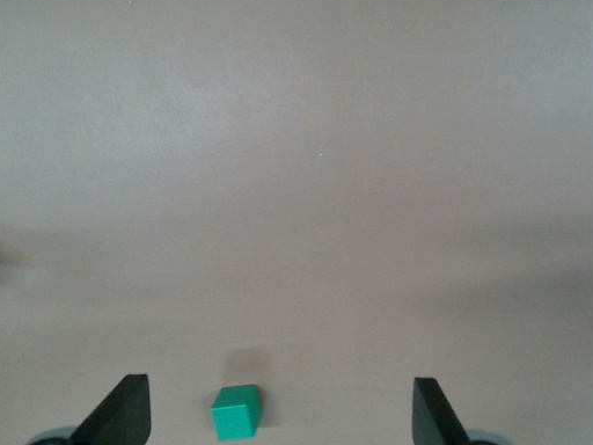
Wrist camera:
Camera-to-table at pixel (x=277, y=439) range in millimeters? Roughly is fine. Say it as you would aloud. If something is missing from the image, reply unknown.
Six hundred twenty-seven millimetres.
